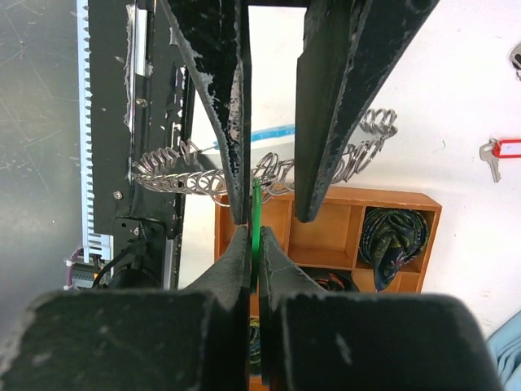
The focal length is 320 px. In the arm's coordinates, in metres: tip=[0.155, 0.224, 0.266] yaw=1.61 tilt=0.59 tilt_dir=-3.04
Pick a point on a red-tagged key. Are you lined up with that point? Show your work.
Red-tagged key: at (505, 148)
Spot straight below the gripper: (265, 148)
Error right in the image ≈ 0.290 m
Error up in the image ≈ 0.004 m
Image right, in the arm's axes = (cos(yaw), sin(yaw)) = (cos(1.61), sin(1.61)) = (-0.039, 0.999)
Image up, in the arm's axes = (-sin(yaw), cos(yaw)) = (-0.999, -0.039)
Move = error right * image right + error up * image up = 0.290 * (-0.039, 0.999) + 0.004 * (-0.999, -0.039) = (-0.015, 0.290) m
Target = tip + move = (0.155, 0.224) + (-0.015, 0.290) = (0.140, 0.514) m
Distance to move = sqrt((-0.015)^2 + 0.290^2) = 0.290 m
Lined up (within 0.02 m)? 0.290 >= 0.02, so no
